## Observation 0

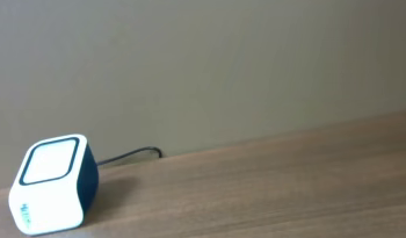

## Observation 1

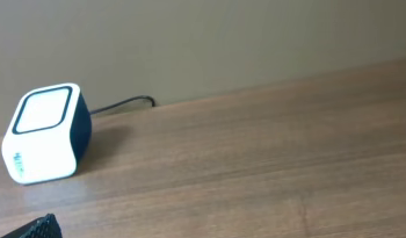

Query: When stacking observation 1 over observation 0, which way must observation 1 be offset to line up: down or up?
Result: down
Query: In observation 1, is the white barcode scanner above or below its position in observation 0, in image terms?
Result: above
